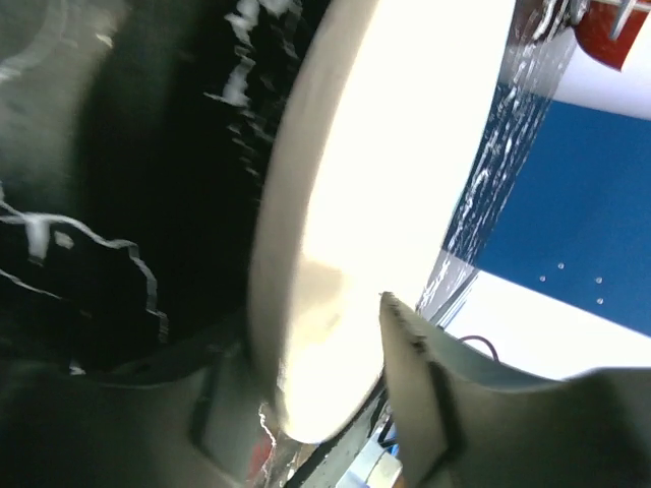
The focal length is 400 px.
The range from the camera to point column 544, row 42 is 13 inches.
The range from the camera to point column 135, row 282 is 4 inches.
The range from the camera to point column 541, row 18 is 12 inches.
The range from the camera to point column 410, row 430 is 4 inches.
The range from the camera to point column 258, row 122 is 4 inches.
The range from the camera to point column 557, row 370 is 29 inches.
